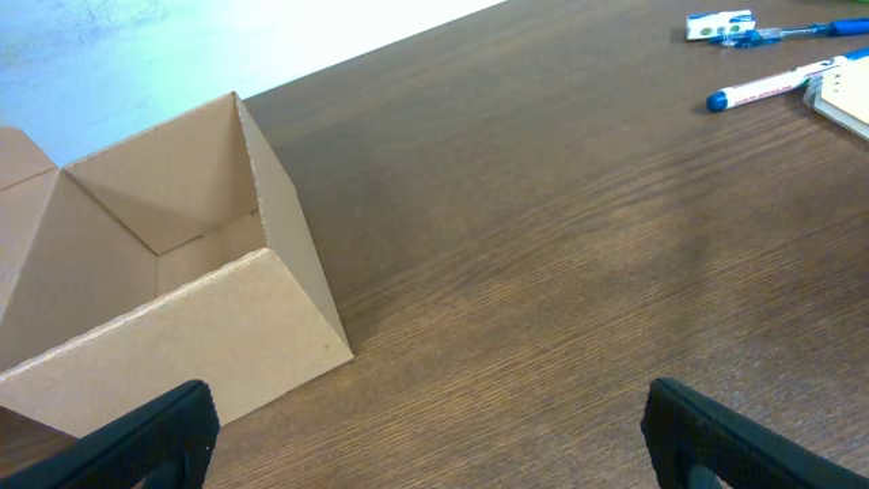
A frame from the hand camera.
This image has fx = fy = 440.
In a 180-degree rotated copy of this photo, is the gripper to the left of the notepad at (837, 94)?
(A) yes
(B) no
B

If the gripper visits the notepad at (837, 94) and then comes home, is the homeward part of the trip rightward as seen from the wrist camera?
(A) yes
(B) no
B

